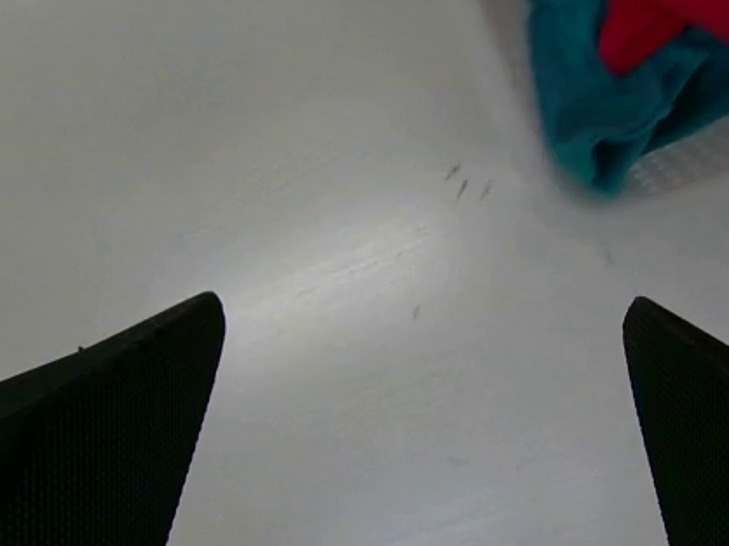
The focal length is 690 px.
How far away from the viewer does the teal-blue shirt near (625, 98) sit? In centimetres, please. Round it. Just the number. 31
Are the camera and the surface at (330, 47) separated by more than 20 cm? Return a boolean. True
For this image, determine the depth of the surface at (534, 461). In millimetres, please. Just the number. 417
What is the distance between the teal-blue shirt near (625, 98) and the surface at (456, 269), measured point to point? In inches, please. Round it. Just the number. 6
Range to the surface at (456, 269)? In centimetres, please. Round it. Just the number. 41
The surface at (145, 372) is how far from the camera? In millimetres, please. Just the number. 119
